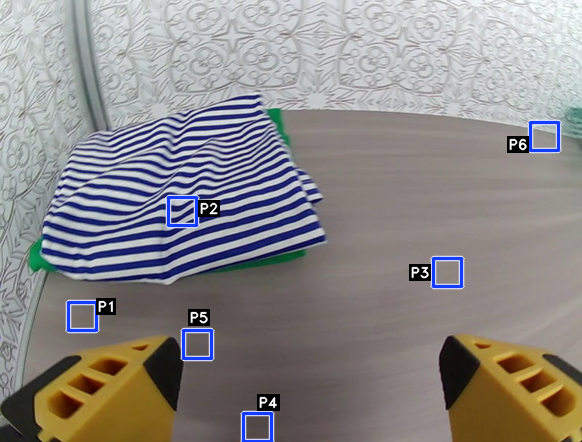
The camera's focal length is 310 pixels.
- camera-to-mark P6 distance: 51.0 centimeters
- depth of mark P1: 18.1 centimeters
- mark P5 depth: 18.3 centimeters
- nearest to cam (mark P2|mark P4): mark P4
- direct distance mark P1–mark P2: 12.4 centimeters
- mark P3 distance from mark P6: 57.3 centimeters
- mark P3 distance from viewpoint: 23.8 centimeters
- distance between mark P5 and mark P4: 6.9 centimeters
